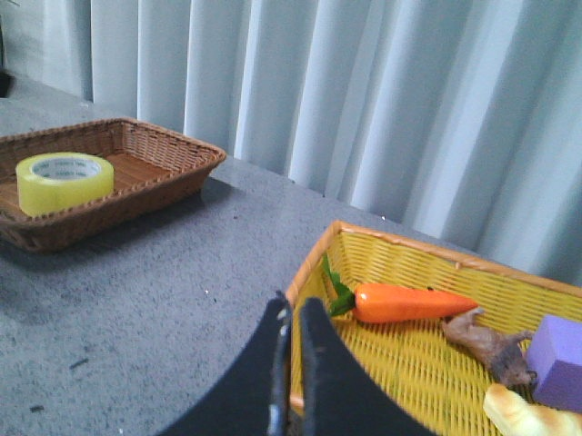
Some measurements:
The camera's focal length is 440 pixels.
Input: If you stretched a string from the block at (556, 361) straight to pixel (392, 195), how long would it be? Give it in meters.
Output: 0.407
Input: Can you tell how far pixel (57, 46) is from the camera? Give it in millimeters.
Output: 1052
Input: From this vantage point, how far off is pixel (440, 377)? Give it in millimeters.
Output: 423
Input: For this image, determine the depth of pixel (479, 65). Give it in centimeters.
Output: 62.2
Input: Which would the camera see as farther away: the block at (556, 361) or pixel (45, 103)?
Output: pixel (45, 103)
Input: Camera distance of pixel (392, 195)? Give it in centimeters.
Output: 76.0
